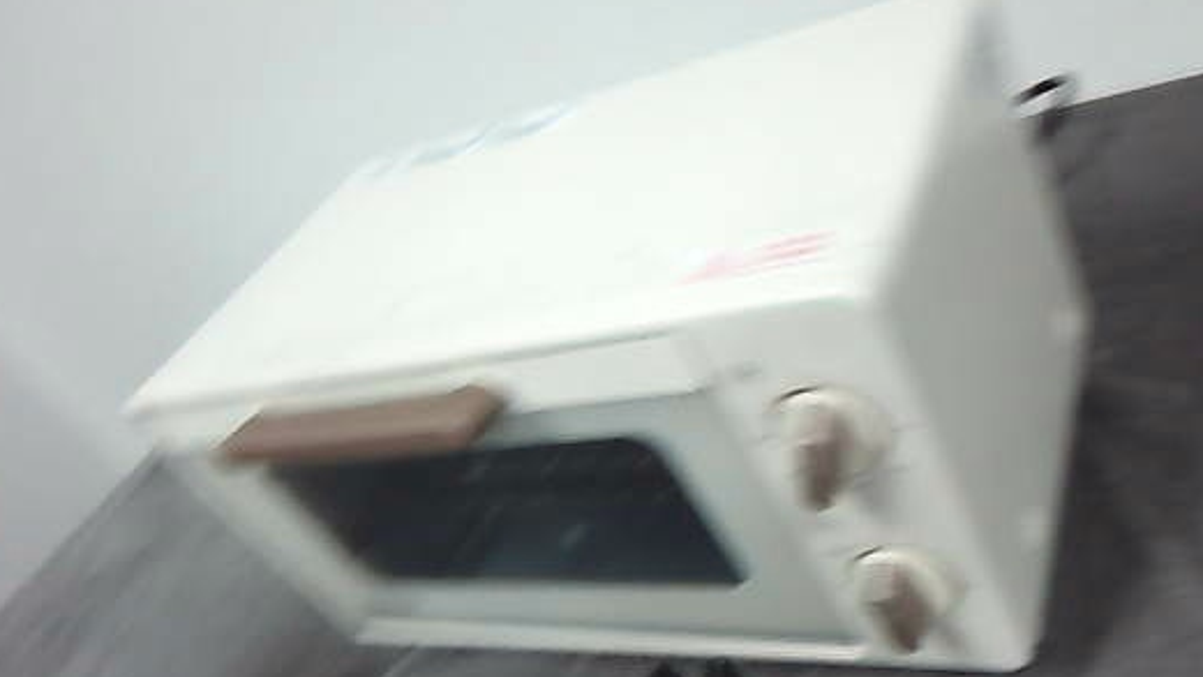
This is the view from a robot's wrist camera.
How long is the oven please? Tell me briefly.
About 40 centimeters, I think.
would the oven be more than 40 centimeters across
no
